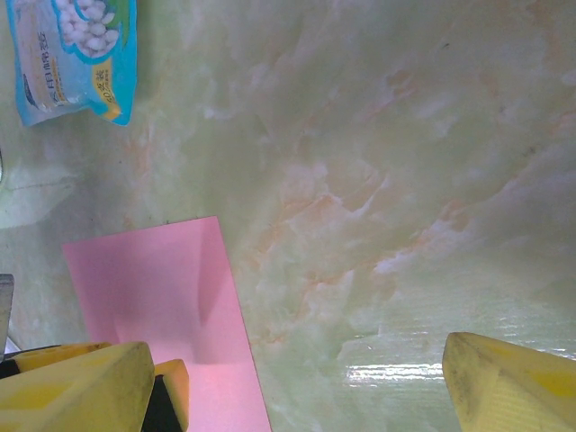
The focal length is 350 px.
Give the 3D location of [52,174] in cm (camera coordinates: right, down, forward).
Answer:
(-19.2, -3.4, 28.0)

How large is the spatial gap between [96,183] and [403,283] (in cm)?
21.7

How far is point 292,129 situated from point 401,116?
0.152ft

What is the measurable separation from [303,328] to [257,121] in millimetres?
99

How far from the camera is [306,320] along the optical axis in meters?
0.17

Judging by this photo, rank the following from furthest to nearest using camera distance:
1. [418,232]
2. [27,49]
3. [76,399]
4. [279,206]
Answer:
1. [27,49]
2. [279,206]
3. [418,232]
4. [76,399]

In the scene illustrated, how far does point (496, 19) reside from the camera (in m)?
0.10

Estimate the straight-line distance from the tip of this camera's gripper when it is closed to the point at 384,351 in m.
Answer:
0.07

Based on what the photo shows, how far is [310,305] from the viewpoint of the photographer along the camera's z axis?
0.16m

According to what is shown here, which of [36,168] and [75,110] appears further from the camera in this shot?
[36,168]

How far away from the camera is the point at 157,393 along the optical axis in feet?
0.57

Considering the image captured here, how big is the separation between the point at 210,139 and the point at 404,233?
104 millimetres

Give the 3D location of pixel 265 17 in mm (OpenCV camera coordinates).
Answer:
(-11, -82, 144)

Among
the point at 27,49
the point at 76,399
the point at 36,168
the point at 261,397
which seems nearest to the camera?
the point at 76,399

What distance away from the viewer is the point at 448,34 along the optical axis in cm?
10.9

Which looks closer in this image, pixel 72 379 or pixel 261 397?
pixel 72 379

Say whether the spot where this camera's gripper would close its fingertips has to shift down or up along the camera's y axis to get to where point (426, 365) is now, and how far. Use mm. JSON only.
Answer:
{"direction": "down", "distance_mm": 23}

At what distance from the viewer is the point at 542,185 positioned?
104 millimetres

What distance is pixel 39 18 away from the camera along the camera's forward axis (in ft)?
0.67

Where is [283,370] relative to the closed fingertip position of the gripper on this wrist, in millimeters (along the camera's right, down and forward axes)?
(-5, 44, 89)

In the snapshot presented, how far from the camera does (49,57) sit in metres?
0.20

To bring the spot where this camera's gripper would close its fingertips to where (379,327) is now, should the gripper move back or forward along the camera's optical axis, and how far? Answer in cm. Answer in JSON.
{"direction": "forward", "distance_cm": 5.3}

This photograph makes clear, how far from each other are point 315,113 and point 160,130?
9.9 cm

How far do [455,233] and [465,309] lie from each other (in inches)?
1.10

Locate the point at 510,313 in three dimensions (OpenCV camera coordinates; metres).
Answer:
(0.074, 0.033, 0.117)

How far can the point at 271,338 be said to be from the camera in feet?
0.60

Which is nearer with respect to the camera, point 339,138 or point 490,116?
point 490,116
